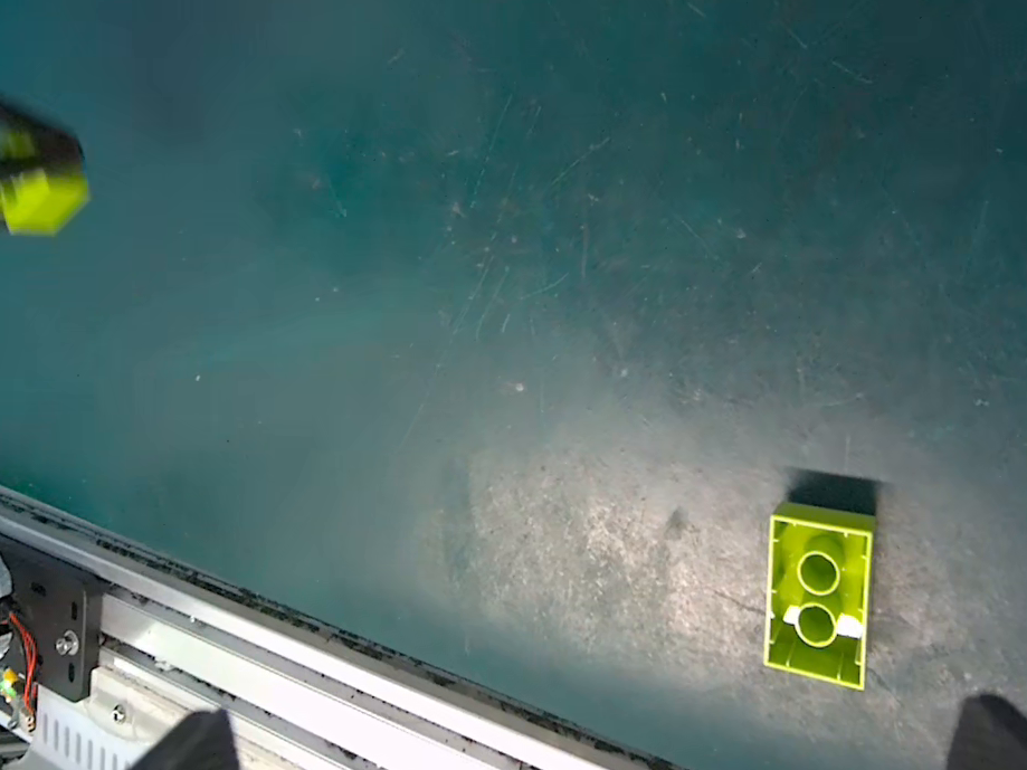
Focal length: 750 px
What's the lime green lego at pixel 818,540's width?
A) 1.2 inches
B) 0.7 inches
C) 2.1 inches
A)

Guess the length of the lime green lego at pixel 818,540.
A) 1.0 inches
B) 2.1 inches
B)

